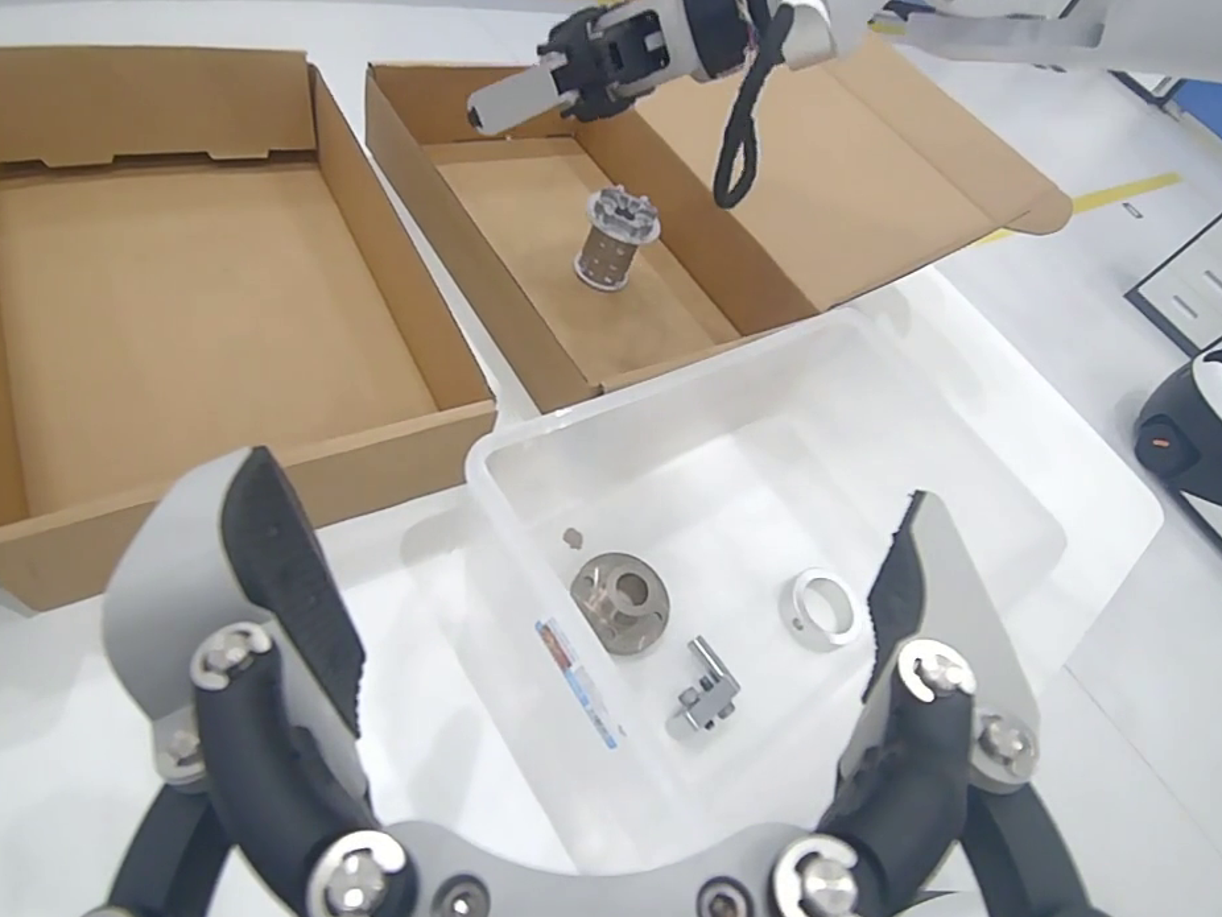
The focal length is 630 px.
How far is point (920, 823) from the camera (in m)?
0.068
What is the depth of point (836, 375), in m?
0.432
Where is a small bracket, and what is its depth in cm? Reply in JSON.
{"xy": [702, 697], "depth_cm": 32.9}
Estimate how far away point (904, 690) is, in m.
0.081
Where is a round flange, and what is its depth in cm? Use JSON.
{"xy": [620, 599], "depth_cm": 34.5}
